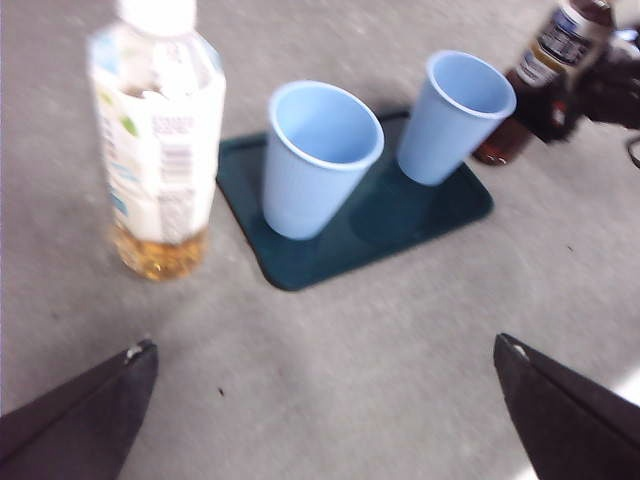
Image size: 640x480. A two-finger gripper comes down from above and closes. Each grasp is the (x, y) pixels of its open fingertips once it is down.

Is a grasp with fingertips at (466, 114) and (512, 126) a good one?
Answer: Yes

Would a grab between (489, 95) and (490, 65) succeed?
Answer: No

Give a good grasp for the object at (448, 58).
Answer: [[422, 73], [501, 124]]

